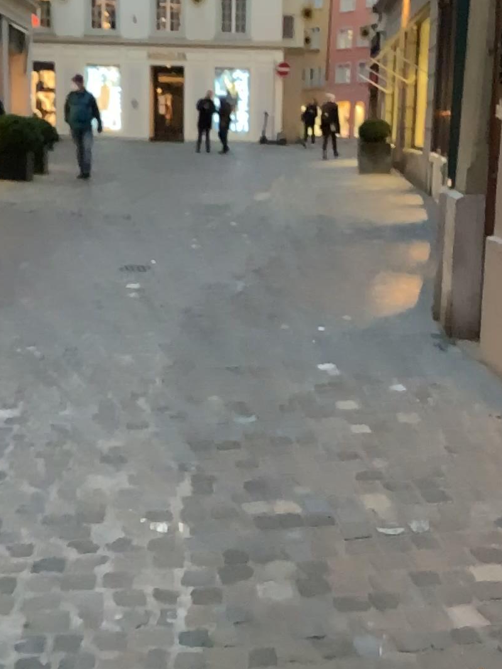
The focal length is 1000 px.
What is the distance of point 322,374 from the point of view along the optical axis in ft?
14.5

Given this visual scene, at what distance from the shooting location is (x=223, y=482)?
3316mm

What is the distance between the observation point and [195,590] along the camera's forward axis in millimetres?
2631

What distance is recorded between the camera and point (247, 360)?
4.63 metres

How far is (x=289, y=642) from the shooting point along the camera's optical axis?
94.0 inches

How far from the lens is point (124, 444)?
11.9 ft

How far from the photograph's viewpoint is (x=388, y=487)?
3.27m

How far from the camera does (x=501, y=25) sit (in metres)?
4.62

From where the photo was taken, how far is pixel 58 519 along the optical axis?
3.05 metres

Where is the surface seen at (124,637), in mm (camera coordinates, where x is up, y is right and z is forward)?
(-710, -296, 2413)
